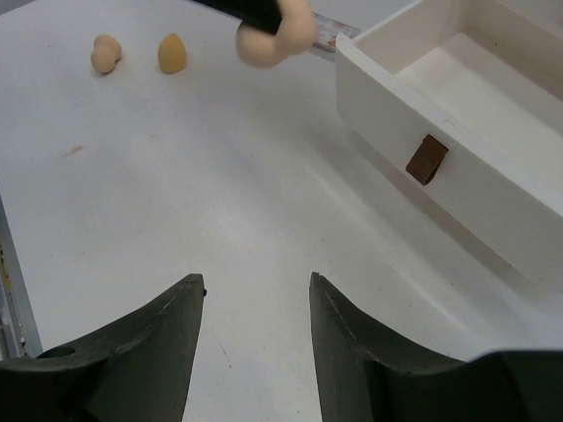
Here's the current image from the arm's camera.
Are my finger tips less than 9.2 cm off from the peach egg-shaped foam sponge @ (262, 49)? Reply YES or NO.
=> NO
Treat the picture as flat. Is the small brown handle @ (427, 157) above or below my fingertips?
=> The small brown handle @ (427, 157) appears above the fingertips in the picture.
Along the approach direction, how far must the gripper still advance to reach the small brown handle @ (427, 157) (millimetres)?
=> Looking down the gripper's axis, the fingertips are behind the small brown handle @ (427, 157) by 152 mm.
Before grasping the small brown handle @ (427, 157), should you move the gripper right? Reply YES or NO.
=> YES
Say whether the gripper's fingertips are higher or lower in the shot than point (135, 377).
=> The gripper's fingertips are higher in the shot.
